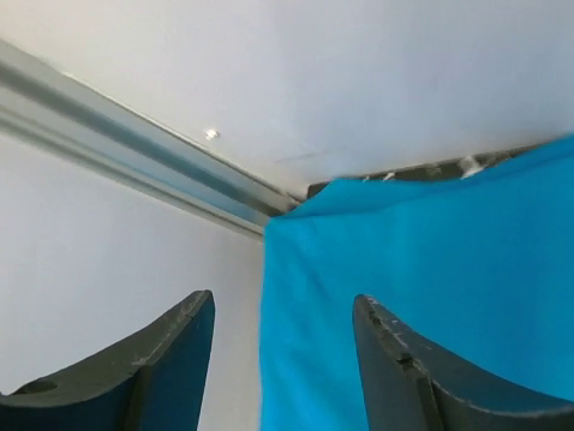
Q1. Say which is nearer to the lens: the spot at pixel (298, 384) or the blue shirt at pixel (479, 317).
A1. the blue shirt at pixel (479, 317)

Q2. which is nearer, the spot at pixel (521, 43) or the spot at pixel (131, 365)
A2. the spot at pixel (131, 365)

Q3. Measure how much further back the spot at pixel (311, 395) is relative to the spot at pixel (377, 61).
A3. 0.057 meters

Q4. I want to know how far the spot at pixel (491, 393) is from the camera.
A4. 0.073 meters

Q5. Please determine how far apart the spot at pixel (131, 365) and the blue shirt at pixel (479, 317) are.
A5. 0.176 meters

Q6. Tell me how far into the scene the spot at pixel (418, 16) sits, measured from the camera.
A6. 0.164 meters

Q7. What is the direct line distance between the spot at pixel (311, 395) and the spot at pixel (521, 43)?
A7. 0.189 meters

